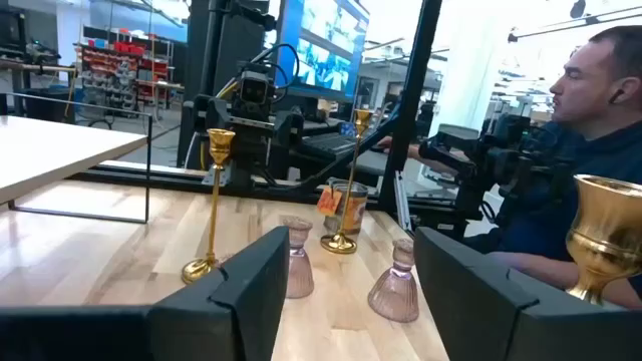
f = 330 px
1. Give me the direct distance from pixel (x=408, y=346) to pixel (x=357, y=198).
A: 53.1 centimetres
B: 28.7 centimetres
B: 28.7 centimetres
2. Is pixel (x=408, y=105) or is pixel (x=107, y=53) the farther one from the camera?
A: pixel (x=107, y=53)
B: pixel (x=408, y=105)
A: pixel (x=107, y=53)
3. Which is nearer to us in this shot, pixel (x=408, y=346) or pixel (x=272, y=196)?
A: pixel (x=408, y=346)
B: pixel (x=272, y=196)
A: pixel (x=408, y=346)
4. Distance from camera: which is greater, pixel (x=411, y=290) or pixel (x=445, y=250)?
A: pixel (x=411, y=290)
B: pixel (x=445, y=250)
A: pixel (x=411, y=290)
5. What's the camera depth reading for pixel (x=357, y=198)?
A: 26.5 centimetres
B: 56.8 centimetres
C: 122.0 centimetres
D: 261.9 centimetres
B: 56.8 centimetres
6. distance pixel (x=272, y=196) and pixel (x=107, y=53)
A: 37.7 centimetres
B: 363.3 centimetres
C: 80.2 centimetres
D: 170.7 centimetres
B: 363.3 centimetres
